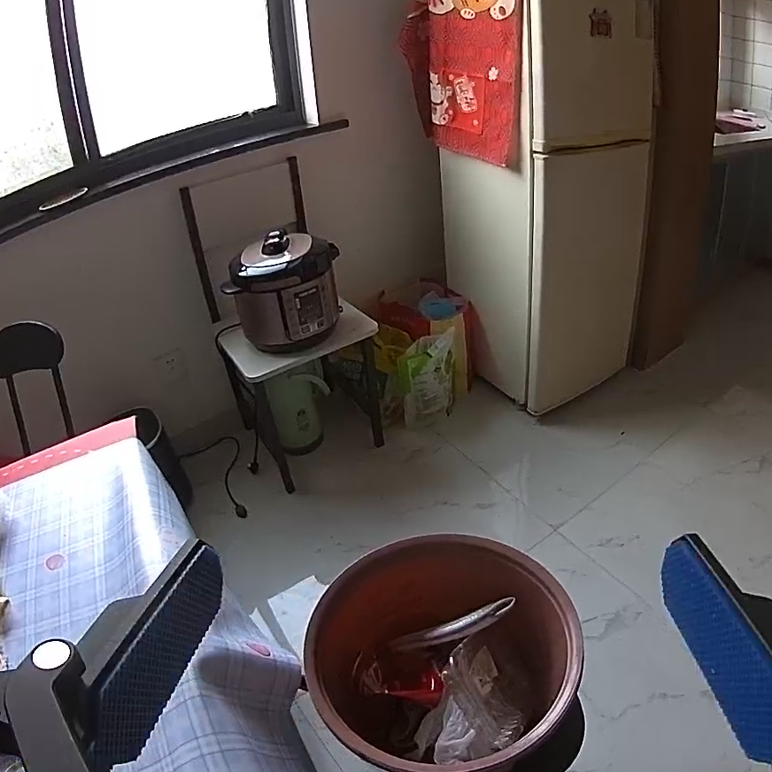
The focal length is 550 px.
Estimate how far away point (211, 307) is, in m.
1.534
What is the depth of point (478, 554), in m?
0.544
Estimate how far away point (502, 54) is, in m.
1.195
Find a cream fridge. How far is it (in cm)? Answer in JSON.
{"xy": [569, 177], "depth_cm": 132.9}
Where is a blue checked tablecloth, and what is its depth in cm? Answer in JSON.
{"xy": [87, 531], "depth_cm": 53.3}
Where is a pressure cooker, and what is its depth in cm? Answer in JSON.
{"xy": [286, 292], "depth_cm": 125.6}
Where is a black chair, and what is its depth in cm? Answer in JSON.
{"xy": [26, 349], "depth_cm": 95.5}
